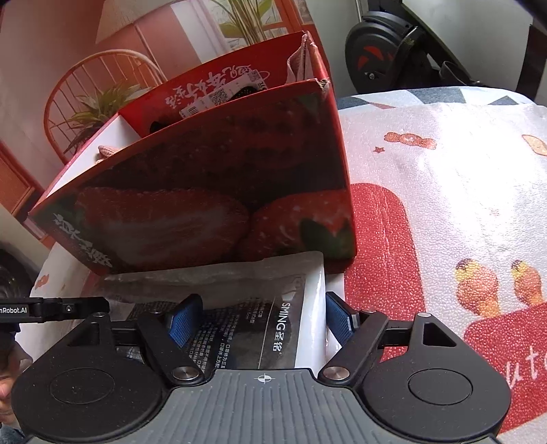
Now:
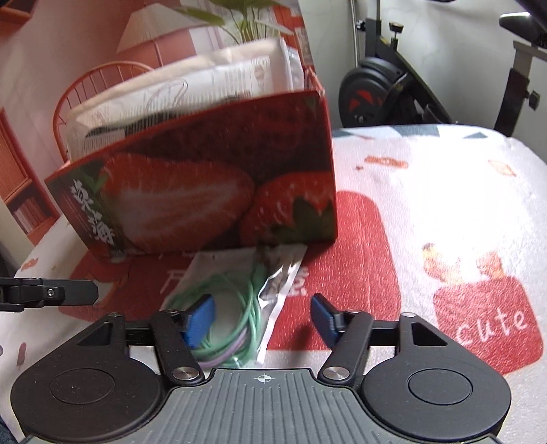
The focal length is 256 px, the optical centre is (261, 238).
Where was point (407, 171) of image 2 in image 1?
[435, 153]
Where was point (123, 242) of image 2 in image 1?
[121, 265]
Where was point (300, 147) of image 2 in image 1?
[301, 162]
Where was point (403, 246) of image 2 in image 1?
[434, 263]
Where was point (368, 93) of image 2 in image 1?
[376, 49]
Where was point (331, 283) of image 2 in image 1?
hidden
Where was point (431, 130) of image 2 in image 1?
[455, 95]
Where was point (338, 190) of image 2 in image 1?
[355, 182]
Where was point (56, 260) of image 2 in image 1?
[65, 277]
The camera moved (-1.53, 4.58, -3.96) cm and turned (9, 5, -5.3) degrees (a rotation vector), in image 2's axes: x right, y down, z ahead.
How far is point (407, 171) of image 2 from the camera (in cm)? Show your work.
In image 1: (435, 153)
Lens distortion: too large to triangulate
Depth by eye ≈ 27.4 cm
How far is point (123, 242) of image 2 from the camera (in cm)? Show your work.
In image 1: (121, 265)
Lens distortion: too large to triangulate
Depth by eye ≈ 26.1 cm
